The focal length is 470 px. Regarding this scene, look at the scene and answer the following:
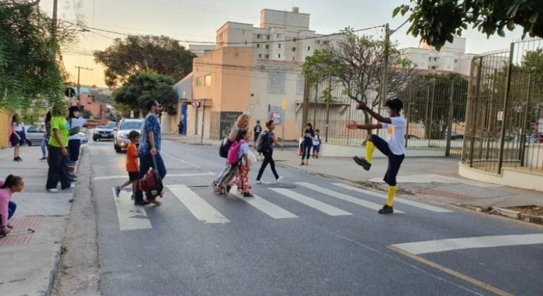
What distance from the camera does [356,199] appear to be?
10023 millimetres

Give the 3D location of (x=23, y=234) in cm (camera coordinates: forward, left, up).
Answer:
(606, 323, -112)

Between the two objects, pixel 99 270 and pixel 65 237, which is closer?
pixel 99 270

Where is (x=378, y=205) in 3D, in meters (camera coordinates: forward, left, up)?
(9.37, -2.15, -1.15)

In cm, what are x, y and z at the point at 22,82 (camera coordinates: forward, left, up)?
(337, 181, 48)

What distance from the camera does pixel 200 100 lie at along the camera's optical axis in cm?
4169

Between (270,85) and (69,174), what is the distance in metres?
29.9

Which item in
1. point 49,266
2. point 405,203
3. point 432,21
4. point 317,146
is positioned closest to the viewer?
point 49,266

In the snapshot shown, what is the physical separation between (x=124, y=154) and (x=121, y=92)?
37.6m

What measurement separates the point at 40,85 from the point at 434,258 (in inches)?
184

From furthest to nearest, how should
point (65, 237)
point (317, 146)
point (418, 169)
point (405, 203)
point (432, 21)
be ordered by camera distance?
point (317, 146) > point (418, 169) > point (405, 203) > point (432, 21) > point (65, 237)

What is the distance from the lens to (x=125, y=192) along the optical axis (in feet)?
32.3

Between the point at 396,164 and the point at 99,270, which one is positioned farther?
the point at 396,164

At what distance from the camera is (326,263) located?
17.7 ft

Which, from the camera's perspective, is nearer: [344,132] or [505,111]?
[505,111]

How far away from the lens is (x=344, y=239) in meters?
6.43

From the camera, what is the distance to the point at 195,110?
44625mm

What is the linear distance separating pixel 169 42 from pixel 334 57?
45.9 m

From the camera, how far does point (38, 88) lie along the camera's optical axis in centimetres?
368

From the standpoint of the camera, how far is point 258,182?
1180 centimetres

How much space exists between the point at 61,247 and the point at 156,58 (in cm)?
6314

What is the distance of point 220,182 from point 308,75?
16416 millimetres

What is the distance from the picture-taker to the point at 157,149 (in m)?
8.38
